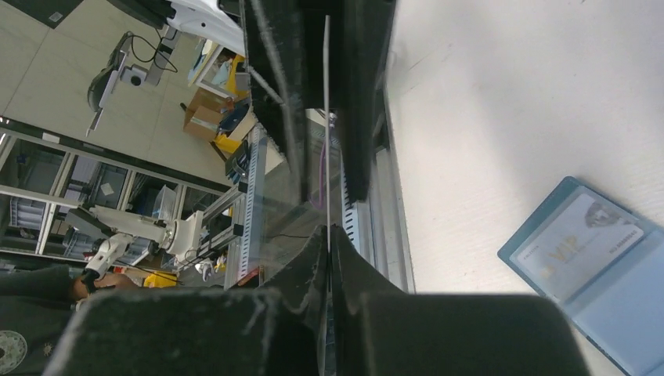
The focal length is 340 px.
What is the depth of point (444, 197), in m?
0.431
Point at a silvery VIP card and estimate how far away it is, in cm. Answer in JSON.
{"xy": [591, 233], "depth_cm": 29.5}
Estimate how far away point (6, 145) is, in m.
2.189
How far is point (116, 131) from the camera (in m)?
2.500
